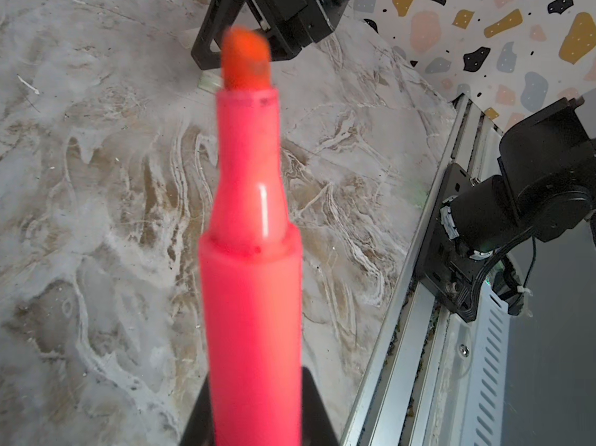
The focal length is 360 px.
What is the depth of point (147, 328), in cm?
21.1
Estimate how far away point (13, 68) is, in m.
0.25
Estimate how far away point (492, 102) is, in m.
0.61
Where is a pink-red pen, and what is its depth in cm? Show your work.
Position in the image: (253, 294)
Edges: (199, 259), (302, 259)
Apparent span = 302 − 199 = 103 px
Physical span ≈ 1.5 cm
Distance = focal length × physical span ÷ apparent span = 360 × 1.5 ÷ 103 = 5.2 cm
